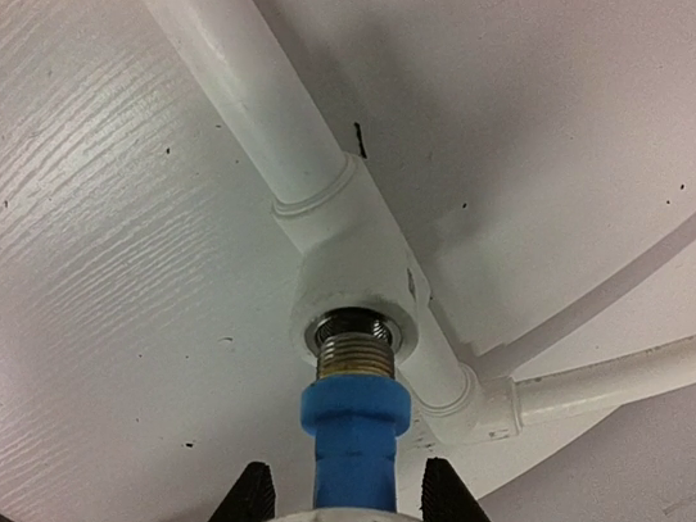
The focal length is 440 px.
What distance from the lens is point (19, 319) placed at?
149 millimetres

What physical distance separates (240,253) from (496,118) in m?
0.113

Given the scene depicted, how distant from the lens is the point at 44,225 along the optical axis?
135mm

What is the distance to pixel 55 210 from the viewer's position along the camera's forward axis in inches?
5.28

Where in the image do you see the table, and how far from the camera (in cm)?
(90, 230), 14.2 cm

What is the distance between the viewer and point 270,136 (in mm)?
123

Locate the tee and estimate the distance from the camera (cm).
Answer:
(358, 273), 12.0 cm

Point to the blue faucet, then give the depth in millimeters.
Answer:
(355, 425), 92 millimeters

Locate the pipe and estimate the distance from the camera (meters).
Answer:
(224,68), 0.110 meters

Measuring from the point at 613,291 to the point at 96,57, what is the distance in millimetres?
290

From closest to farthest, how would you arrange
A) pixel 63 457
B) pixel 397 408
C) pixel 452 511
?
1. pixel 452 511
2. pixel 397 408
3. pixel 63 457

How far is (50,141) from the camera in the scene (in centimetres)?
12.2

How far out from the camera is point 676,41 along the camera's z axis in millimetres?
165

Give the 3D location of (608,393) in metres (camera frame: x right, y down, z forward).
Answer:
(0.133, 0.068, 0.193)

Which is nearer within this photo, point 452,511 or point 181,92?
point 452,511

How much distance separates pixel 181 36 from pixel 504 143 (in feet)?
0.421

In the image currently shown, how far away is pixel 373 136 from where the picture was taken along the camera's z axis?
0.155 m

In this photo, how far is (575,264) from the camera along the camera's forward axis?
21.9 cm

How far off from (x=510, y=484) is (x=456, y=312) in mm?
252

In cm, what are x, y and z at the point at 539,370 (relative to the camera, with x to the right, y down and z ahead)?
(12.2, 7.0, 25.9)

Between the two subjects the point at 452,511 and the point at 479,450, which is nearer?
the point at 452,511
